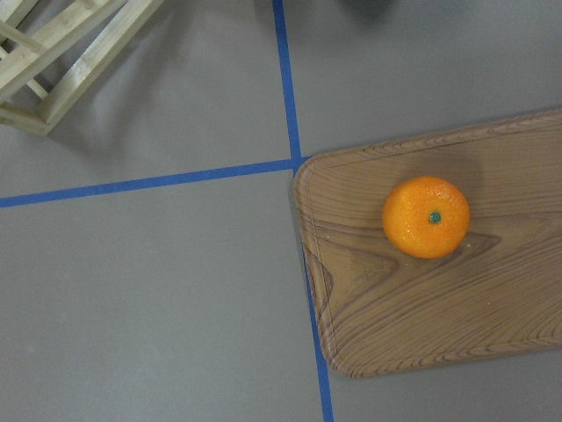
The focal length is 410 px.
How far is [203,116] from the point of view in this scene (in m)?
0.410

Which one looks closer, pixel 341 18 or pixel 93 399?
pixel 341 18

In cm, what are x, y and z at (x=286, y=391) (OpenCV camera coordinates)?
(0.5, 17.8, 40.8)

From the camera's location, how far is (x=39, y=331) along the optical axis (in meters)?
0.427

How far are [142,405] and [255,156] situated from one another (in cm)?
28.0

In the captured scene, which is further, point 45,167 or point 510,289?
point 45,167

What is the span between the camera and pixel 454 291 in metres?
0.384

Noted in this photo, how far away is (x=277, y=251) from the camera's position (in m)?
0.406

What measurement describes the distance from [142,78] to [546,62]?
39.1 centimetres

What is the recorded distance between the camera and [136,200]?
41.7 cm

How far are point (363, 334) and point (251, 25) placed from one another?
32.1 cm

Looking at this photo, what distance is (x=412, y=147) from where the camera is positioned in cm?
38.4

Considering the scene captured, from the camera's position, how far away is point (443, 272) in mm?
385

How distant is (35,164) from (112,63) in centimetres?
13.2

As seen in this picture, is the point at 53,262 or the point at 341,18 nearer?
the point at 341,18

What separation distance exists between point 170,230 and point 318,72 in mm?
215

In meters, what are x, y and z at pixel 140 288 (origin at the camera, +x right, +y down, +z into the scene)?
(-0.144, 0.077, 0.418)

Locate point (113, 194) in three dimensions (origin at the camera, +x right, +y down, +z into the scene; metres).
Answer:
(-0.172, -0.019, 0.419)

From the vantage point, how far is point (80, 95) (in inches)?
16.37

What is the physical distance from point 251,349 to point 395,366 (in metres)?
0.141

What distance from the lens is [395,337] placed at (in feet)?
1.274
